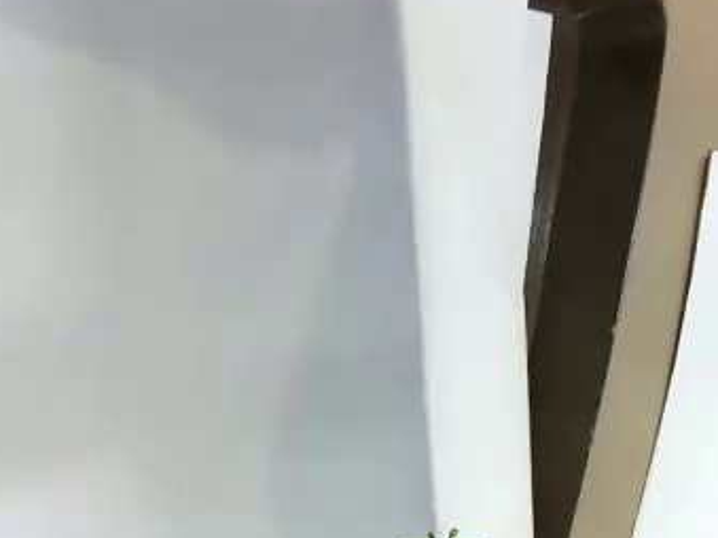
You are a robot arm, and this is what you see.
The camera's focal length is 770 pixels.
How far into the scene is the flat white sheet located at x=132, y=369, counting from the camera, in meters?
about 0.201 m
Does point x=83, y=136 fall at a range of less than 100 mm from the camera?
no
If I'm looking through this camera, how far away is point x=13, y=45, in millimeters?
about 165 mm
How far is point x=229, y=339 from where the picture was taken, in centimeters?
about 21.6 cm
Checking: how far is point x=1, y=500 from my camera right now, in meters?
about 0.185 m
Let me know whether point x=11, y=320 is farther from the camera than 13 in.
no
